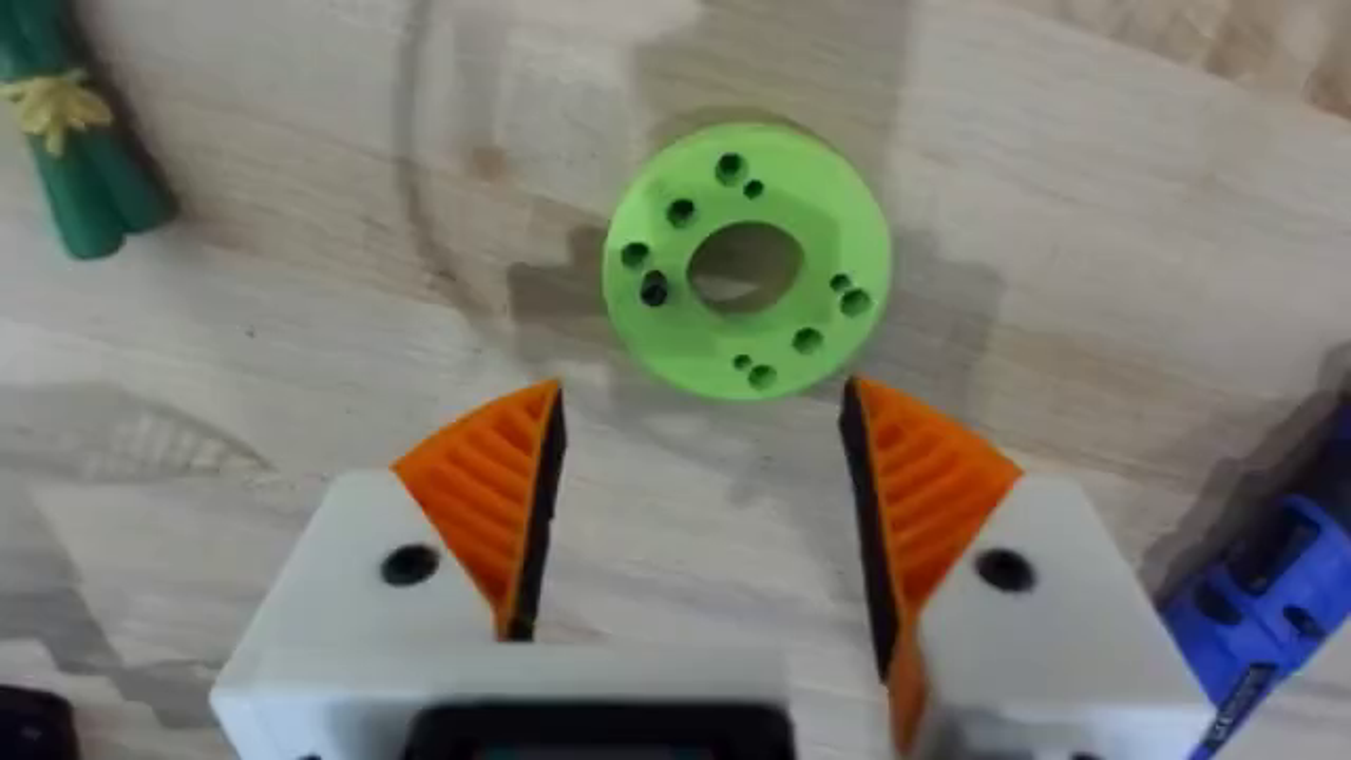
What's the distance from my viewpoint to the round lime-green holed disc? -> 22.2 centimeters
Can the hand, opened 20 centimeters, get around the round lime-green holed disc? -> yep
